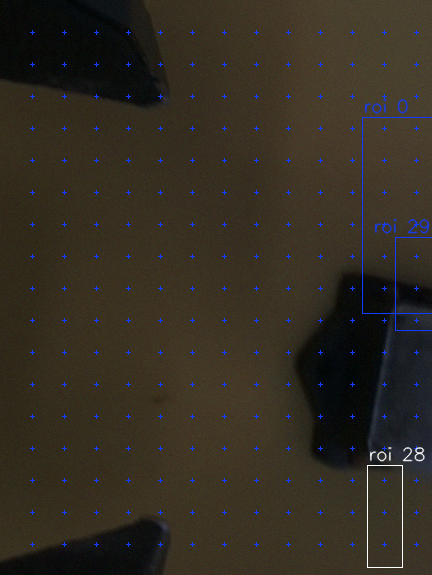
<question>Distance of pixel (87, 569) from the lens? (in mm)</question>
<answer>89</answer>
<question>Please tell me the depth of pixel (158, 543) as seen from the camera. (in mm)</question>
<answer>98</answer>
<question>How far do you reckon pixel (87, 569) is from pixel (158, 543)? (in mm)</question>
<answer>13</answer>
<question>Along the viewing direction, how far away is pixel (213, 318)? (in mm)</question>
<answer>128</answer>
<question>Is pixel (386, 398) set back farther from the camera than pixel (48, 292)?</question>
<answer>Yes</answer>
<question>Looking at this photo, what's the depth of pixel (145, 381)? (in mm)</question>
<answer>120</answer>
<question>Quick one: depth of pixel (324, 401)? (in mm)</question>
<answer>136</answer>
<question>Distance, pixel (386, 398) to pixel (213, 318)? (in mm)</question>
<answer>40</answer>
